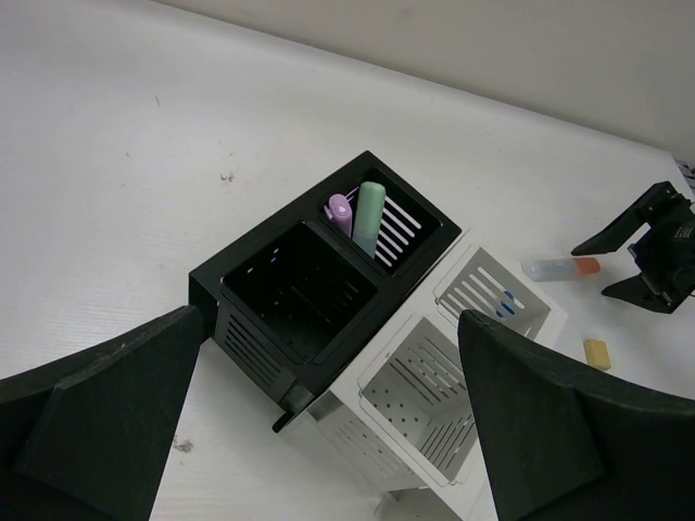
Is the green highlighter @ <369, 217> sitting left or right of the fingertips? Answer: right
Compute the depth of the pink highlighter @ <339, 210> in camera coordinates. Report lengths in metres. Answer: 0.307
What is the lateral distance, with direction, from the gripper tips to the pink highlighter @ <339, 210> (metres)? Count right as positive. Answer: 0.002
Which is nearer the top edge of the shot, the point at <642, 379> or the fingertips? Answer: the fingertips
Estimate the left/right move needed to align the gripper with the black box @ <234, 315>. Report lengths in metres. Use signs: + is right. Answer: -0.061
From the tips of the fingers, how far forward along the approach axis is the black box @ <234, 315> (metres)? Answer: 0.060
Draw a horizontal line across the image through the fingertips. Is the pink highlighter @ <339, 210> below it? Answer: no
